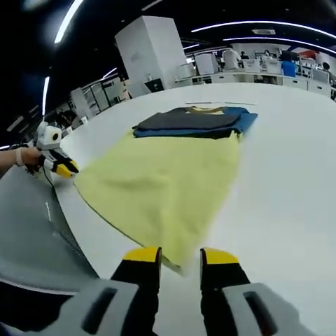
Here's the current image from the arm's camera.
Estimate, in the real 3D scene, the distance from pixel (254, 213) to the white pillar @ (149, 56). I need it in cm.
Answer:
about 322.8 cm
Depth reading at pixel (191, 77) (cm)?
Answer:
about 225.4 cm
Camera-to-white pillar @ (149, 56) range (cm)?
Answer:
about 233.1 cm
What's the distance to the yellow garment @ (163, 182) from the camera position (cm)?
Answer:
about 21.8 cm
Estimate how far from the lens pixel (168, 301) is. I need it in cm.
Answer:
about 8.9 cm
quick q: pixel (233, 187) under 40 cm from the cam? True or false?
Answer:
true
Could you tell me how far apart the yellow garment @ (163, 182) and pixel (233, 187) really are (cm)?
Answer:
about 10.1 cm
